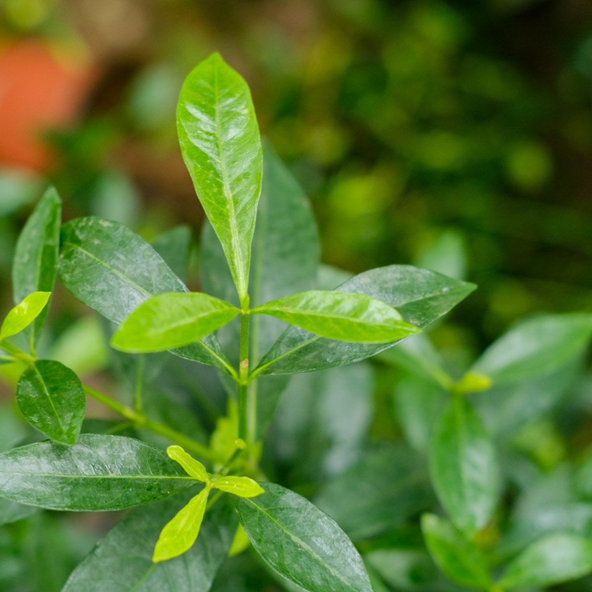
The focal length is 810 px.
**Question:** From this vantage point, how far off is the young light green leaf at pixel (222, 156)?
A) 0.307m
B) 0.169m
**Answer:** B

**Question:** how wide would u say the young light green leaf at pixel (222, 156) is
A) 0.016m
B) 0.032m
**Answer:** A

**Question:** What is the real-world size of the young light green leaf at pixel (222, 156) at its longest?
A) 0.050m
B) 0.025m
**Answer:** A

